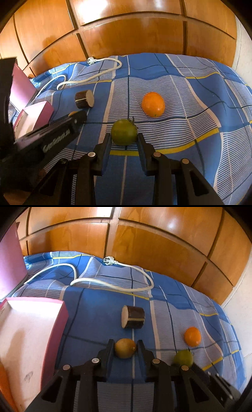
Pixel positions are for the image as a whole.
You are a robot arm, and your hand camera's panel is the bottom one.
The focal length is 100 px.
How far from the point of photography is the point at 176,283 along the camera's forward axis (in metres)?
0.286

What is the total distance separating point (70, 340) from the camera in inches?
4.41

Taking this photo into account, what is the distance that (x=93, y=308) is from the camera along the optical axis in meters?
0.148

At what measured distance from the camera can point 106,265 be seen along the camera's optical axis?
264 mm

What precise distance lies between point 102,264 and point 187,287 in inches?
12.43

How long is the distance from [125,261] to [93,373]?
326mm

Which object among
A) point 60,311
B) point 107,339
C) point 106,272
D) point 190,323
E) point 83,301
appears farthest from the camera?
point 106,272

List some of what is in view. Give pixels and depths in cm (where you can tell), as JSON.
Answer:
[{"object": "blue checked bedsheet", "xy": [97, 317], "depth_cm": 14.2}, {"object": "pink lid", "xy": [11, 262]}, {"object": "pink-and-white open box", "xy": [28, 333]}, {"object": "yellow-brown round fruit", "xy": [125, 348], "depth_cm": 10.4}]

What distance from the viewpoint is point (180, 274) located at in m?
0.315

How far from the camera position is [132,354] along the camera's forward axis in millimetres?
109

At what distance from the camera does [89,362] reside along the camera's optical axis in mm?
73

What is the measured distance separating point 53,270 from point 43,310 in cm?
19.9

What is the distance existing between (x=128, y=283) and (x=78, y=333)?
0.481ft

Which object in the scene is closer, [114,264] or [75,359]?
[75,359]

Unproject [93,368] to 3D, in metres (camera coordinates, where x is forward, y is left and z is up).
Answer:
(0.067, 0.026, -0.041)

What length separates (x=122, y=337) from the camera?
0.441 ft

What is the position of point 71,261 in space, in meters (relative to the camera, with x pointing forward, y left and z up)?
(0.236, 0.170, 0.174)

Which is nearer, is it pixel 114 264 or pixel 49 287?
pixel 49 287
